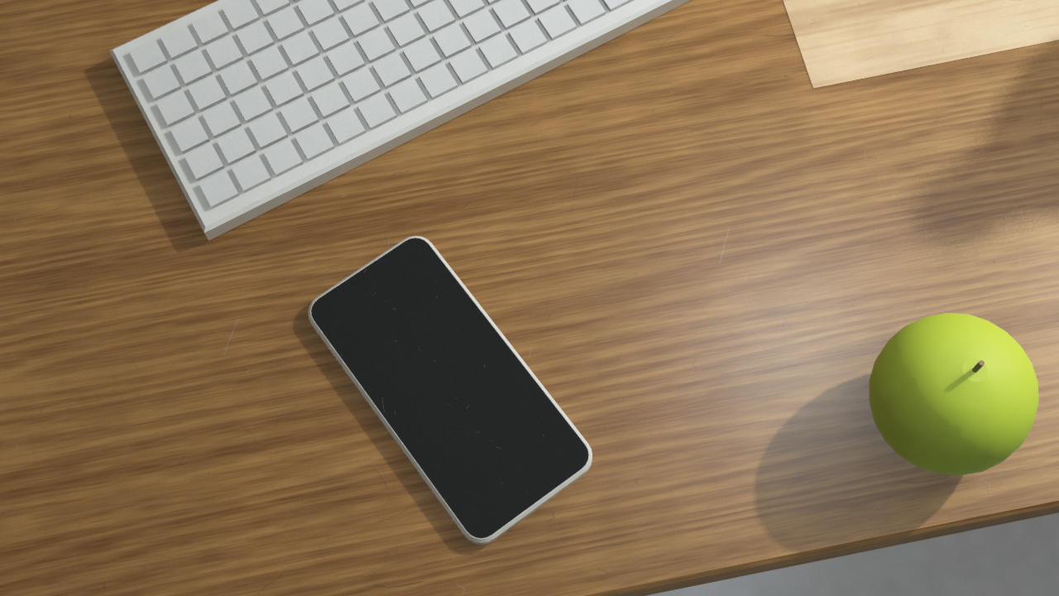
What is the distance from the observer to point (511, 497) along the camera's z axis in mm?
639

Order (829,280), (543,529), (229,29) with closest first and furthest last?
1. (543,529)
2. (829,280)
3. (229,29)

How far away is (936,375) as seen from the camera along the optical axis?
1.957 ft

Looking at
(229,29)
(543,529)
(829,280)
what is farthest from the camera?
(229,29)

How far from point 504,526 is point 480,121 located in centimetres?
23.0

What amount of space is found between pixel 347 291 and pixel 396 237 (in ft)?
0.141

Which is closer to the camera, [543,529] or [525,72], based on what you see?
[543,529]

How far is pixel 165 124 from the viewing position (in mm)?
712

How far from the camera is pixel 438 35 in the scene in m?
0.728

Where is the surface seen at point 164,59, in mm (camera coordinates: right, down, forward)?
(-203, -133, 724)

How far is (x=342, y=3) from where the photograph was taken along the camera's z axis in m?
0.737

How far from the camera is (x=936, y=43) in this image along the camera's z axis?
74.2 centimetres

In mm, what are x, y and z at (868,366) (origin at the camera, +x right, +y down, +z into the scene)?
(175, 35, 671)

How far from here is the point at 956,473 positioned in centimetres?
61.7

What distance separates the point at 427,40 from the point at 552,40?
0.070m

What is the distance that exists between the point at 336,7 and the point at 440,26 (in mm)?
62

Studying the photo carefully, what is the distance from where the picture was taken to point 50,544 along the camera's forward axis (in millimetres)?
642

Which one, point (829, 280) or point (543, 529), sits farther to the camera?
point (829, 280)

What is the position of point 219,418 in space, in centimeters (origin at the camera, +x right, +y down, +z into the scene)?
(-15.8, 6.2, 66.5)

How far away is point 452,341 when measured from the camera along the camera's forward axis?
67.0 cm

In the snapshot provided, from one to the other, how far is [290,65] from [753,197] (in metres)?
0.266

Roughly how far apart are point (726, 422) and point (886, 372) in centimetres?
8.7

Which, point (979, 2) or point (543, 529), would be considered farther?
point (979, 2)
